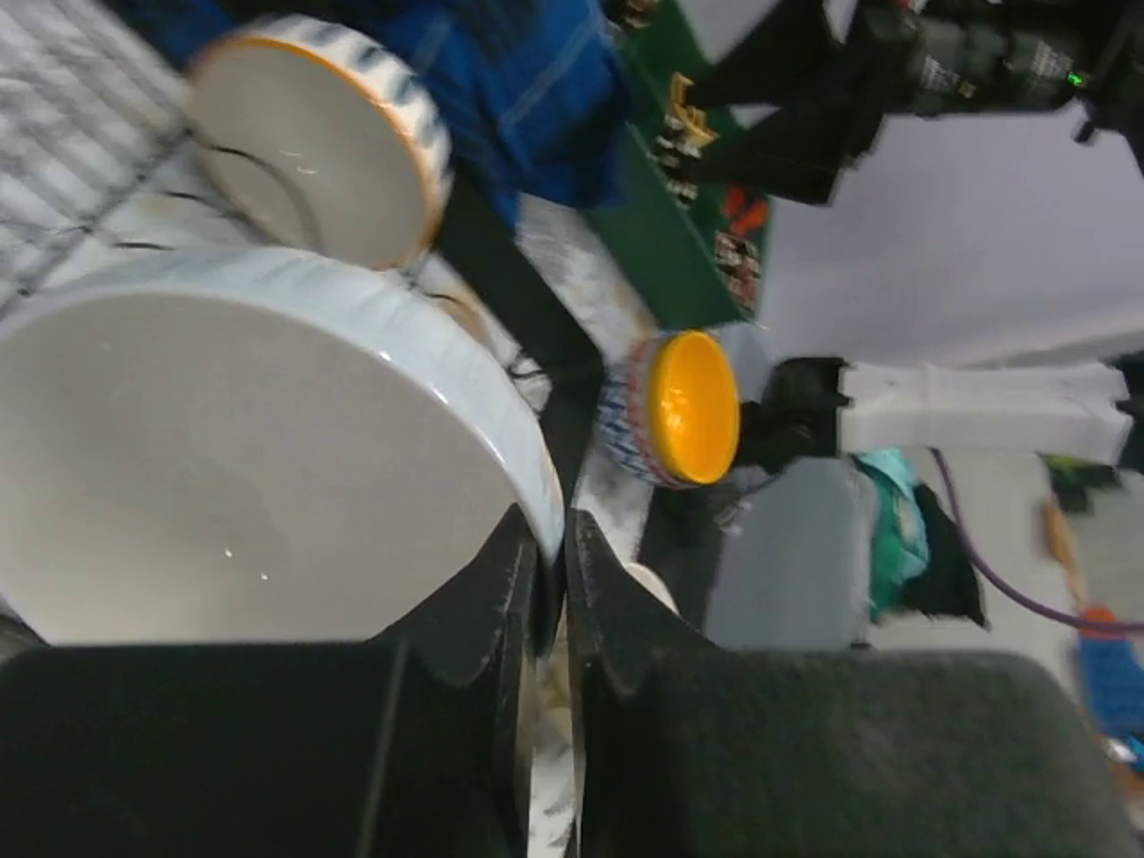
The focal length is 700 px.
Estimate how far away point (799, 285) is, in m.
0.868
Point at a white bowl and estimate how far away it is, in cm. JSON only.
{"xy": [260, 445], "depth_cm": 14.3}
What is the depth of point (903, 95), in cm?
36.9
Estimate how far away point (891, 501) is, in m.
1.213
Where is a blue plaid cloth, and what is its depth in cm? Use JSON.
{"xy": [522, 75], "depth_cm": 38.4}
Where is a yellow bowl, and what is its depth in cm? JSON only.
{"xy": [692, 397], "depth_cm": 55.3}
